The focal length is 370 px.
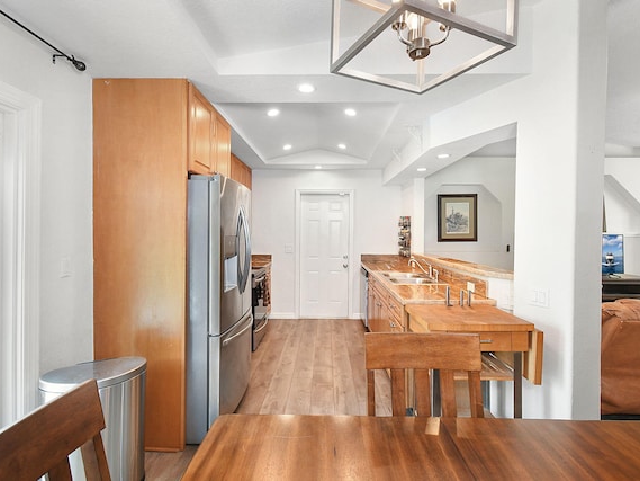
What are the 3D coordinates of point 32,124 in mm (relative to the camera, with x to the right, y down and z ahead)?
(-1385, -557, 1760)

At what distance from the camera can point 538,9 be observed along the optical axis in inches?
82.2

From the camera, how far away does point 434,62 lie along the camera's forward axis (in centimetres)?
210

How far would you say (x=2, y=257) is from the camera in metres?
1.70

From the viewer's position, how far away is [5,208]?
1701 millimetres

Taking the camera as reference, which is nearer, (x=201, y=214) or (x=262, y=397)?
(x=201, y=214)

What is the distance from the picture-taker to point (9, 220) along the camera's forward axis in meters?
1.70

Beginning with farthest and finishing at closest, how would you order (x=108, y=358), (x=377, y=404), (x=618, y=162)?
(x=618, y=162) > (x=377, y=404) > (x=108, y=358)

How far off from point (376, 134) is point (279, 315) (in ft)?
10.1

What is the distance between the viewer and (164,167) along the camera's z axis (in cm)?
222

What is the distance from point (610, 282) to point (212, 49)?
522cm

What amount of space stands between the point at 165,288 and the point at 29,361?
0.71 metres

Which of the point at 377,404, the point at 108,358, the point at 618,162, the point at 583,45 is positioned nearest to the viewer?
the point at 583,45

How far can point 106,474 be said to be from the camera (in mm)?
833

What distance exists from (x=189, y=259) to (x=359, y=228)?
3614 millimetres

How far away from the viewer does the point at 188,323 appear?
7.43ft

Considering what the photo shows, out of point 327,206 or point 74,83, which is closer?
point 74,83

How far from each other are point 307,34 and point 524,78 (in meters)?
1.30

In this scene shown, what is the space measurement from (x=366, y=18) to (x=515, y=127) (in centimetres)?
120

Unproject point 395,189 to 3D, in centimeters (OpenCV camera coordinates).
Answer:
(114, -77, 559)

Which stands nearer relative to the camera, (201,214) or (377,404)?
(201,214)

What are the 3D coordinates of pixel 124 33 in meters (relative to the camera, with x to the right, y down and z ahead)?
(-0.94, -1.00, 1.76)

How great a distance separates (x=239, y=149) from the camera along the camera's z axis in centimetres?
428
